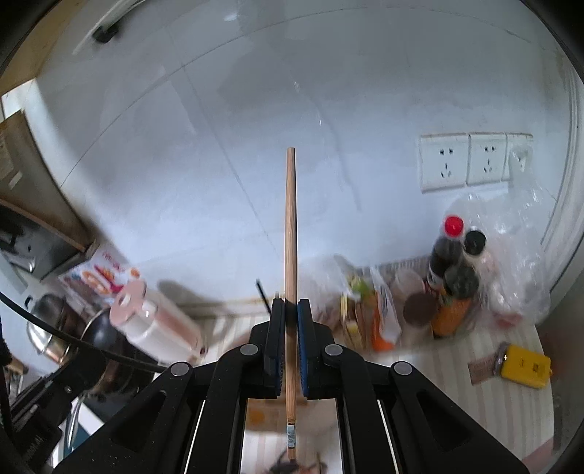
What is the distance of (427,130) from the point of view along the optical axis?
23.3cm

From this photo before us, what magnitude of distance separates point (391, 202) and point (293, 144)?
17.5 cm

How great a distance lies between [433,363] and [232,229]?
0.433 meters

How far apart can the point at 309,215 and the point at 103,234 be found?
0.418 meters

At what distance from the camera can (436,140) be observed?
239 mm

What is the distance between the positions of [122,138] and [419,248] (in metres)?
0.552

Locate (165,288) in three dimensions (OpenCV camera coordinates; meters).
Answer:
(-0.288, 0.095, 0.453)

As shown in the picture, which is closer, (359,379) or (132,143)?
(359,379)

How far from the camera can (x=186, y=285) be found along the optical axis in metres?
0.440

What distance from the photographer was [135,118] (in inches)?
8.81

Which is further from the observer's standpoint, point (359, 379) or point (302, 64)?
point (302, 64)

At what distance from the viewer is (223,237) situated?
0.364 meters

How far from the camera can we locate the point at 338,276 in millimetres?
350

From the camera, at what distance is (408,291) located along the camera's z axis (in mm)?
359

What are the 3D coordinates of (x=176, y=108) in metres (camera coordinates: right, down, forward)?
(-0.151, -0.183, 0.225)

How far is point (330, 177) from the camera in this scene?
0.303 m

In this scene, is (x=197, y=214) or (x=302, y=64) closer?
(x=302, y=64)
